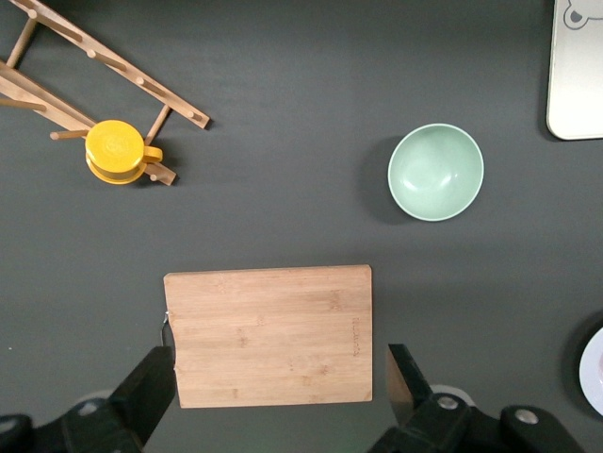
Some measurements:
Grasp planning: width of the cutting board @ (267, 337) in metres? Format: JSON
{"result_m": 0.326}
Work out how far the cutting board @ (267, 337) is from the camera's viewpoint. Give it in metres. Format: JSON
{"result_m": 0.597}
